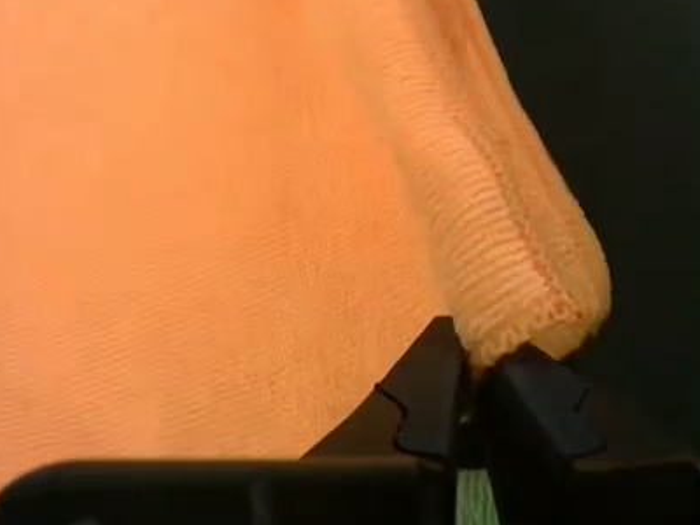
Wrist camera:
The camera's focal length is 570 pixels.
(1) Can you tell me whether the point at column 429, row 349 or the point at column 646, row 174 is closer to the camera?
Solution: the point at column 429, row 349
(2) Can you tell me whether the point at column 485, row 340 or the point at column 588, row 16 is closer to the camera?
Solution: the point at column 485, row 340
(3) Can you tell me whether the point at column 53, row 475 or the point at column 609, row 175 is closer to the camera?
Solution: the point at column 53, row 475
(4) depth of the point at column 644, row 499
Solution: 42 mm
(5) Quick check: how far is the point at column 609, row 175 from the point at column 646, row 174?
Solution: 9 mm
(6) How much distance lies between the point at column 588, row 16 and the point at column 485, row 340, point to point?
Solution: 112 mm
